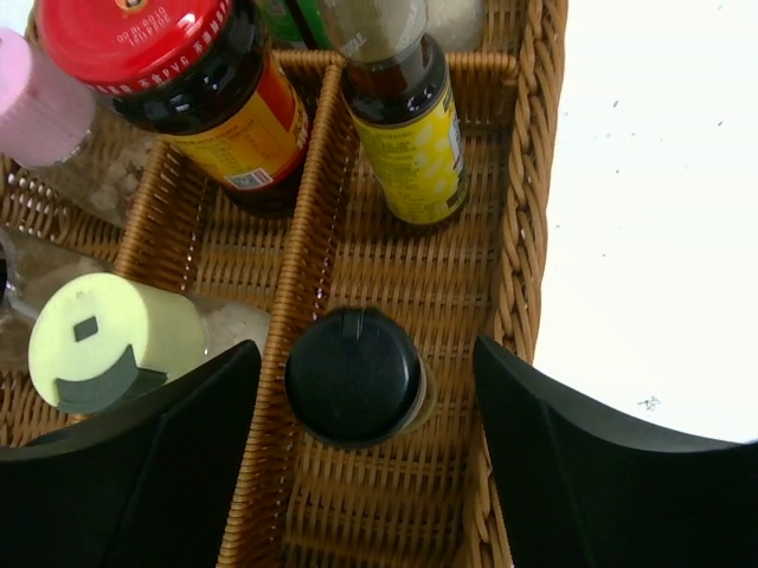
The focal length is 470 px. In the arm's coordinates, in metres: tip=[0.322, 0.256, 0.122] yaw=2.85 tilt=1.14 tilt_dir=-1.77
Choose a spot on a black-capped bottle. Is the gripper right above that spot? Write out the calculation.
Black-capped bottle: at (353, 375)
Spot straight below the gripper: (365, 348)
Offset right in the image: about 0.002 m
Offset up in the image: about -0.010 m
Image right, in the arm's axes = (cos(yaw), sin(yaw)) = (cos(2.85), sin(2.85)) = (-0.958, 0.287)
Image up, in the arm's axes = (-sin(yaw), cos(yaw)) = (-0.287, -0.958)
Move = offset right * image right + offset up * image up = 0.002 * (-0.958, 0.287) + (-0.010) * (-0.287, -0.958) = (0.001, 0.010) m
Target = tip + move = (0.322, 0.256) + (0.001, 0.010) = (0.323, 0.266) m
Distance to move = sqrt(0.001^2 + 0.010^2) = 0.010 m
Lined up (within 0.02 m)? 0.010 < 0.02, so yes
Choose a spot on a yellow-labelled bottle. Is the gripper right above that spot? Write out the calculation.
Yellow-labelled bottle: at (409, 136)
Spot straight below the gripper: (365, 348)
Offset right in the image: about 0.017 m
Offset up in the image: about 0.073 m
Image right, in the arm's axes = (cos(yaw), sin(yaw)) = (cos(2.85), sin(2.85)) = (-0.958, 0.287)
Image up, in the arm's axes = (-sin(yaw), cos(yaw)) = (-0.287, -0.958)
Move = offset right * image right + offset up * image up = 0.017 * (-0.958, 0.287) + 0.073 * (-0.287, -0.958) = (-0.037, -0.065) m
Target = tip + move = (0.322, 0.256) + (-0.037, -0.065) = (0.285, 0.191) m
Distance to move = sqrt((-0.037)^2 + (-0.065)^2) = 0.075 m
Lined up (within 0.02 m)? 0.075 >= 0.02, so no
